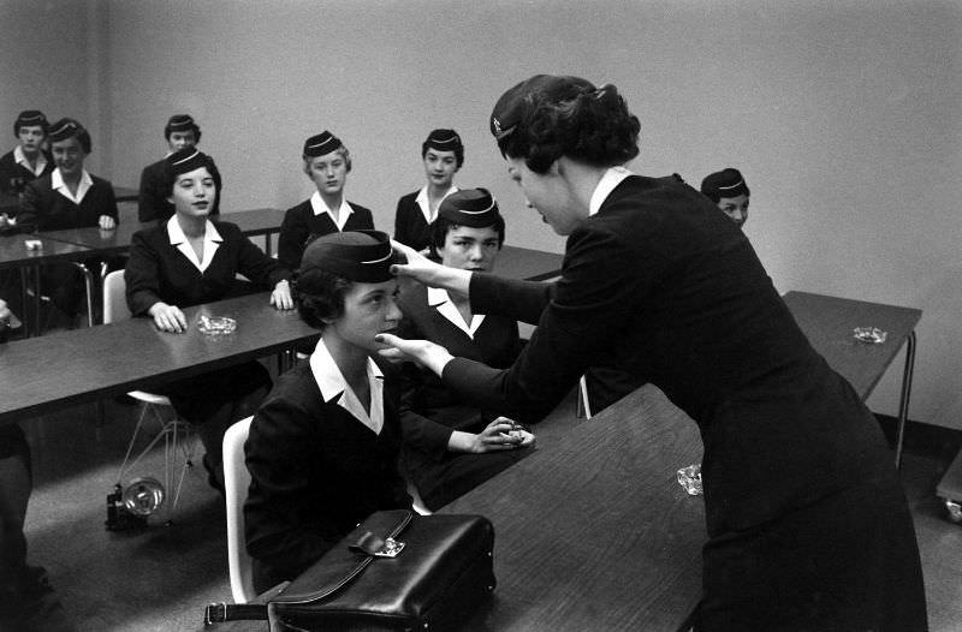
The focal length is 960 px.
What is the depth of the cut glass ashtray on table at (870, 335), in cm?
346.5
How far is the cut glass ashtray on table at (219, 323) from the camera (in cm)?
318.6
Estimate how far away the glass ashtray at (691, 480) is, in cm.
193.5
